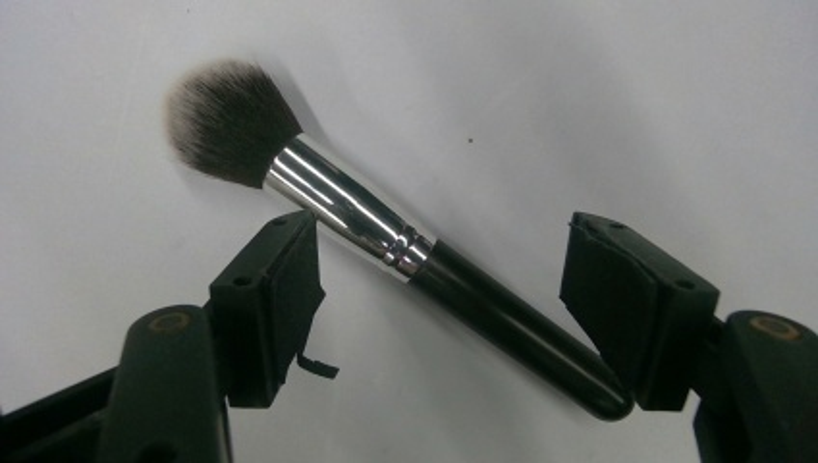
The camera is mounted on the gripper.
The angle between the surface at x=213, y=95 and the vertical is 82 deg.
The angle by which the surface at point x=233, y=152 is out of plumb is 61 deg.
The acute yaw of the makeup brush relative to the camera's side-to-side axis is 40 deg.
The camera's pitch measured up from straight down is 3 deg.
